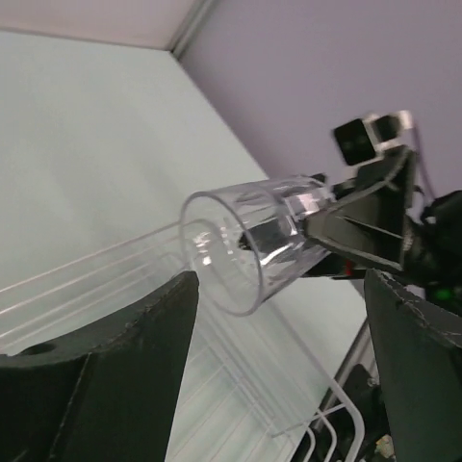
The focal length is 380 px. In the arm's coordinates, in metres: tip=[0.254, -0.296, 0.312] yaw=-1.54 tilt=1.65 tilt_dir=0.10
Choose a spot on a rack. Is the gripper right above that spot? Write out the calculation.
Rack: at (254, 385)
Where the gripper would land: (48, 454)
Error right in the image ≈ 0.207 m
Error up in the image ≈ 0.116 m
Image right, in the arm's axes = (cos(yaw), sin(yaw)) = (cos(-1.54), sin(-1.54)) = (0.031, -1.000)
Image up, in the arm's axes = (-sin(yaw), cos(yaw)) = (1.000, 0.031)
Move = error right · image right + error up · image up = 0.207 · (0.031, -1.000) + 0.116 · (1.000, 0.031) = (0.122, -0.203) m
Goal = tip + move = (0.254, -0.296) + (0.122, -0.203) = (0.376, -0.499) m
Distance to move = √(0.122² + (-0.203)²) = 0.237 m
Lined up (within 0.02 m)? 0.237 ≥ 0.02, so no
